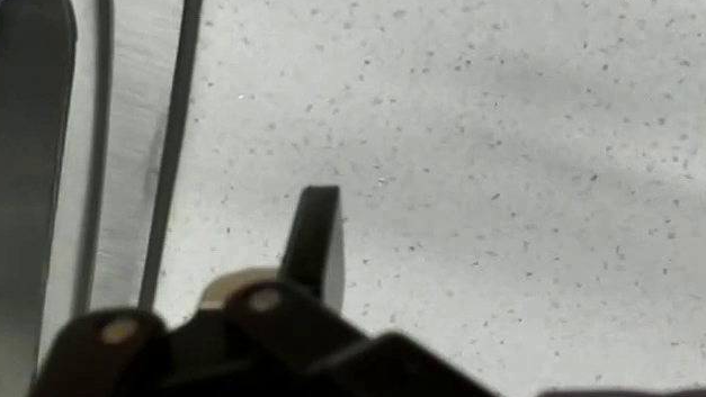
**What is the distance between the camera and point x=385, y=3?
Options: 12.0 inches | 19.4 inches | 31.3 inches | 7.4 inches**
12.0 inches

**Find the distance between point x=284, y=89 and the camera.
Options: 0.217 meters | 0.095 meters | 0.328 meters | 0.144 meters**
0.328 meters

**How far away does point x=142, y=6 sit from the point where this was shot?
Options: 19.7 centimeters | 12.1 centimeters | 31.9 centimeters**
31.9 centimeters

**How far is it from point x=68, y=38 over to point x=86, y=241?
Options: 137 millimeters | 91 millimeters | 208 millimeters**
91 millimeters

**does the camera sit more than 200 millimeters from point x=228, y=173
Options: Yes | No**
Yes

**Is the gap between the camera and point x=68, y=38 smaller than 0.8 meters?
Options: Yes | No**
Yes

